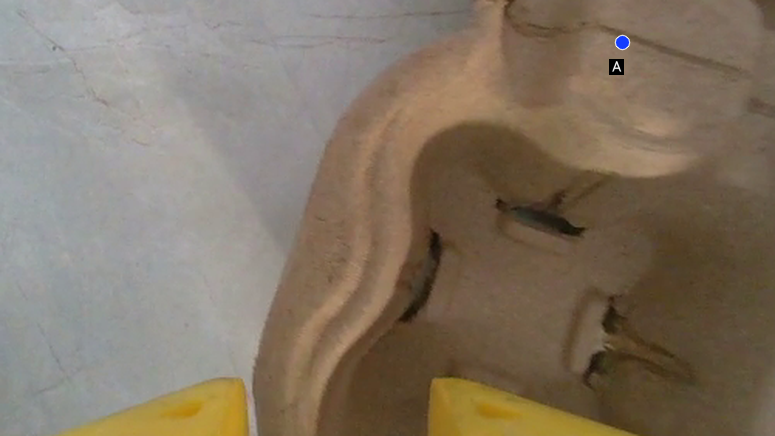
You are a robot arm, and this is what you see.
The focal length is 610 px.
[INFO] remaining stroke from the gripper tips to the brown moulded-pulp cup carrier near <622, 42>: 4 cm
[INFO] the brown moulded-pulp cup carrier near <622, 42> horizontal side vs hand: right
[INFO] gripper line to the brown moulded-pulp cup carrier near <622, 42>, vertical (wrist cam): 5 cm up
